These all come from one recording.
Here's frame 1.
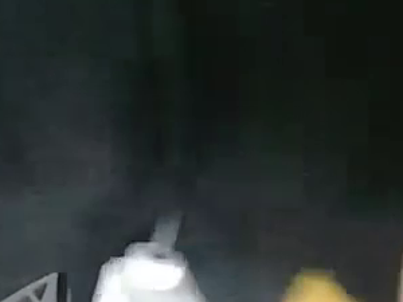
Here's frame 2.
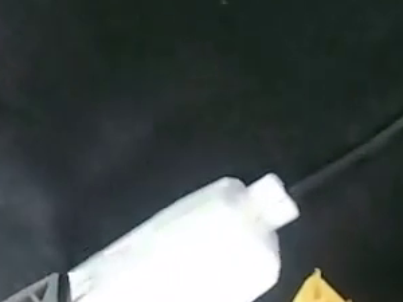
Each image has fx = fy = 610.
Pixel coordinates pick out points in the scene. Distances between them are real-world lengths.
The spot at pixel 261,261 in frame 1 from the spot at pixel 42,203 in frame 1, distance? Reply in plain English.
approx 56 millimeters
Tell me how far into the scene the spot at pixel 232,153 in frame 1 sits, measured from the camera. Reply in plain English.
Approximately 143 millimeters.
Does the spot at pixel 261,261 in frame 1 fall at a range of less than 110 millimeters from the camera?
no
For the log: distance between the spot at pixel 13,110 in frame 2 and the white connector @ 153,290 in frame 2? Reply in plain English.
They're about 48 millimeters apart.
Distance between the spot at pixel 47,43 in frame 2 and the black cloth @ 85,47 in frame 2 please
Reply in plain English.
~8 millimeters
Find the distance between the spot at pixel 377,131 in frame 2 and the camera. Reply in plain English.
140 millimeters from the camera.
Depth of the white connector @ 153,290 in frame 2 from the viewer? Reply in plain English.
122 millimeters or so.
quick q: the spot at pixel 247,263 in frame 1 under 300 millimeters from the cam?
yes
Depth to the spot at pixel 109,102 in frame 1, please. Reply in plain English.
138 millimeters.
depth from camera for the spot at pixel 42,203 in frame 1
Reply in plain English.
It's about 144 millimeters away.
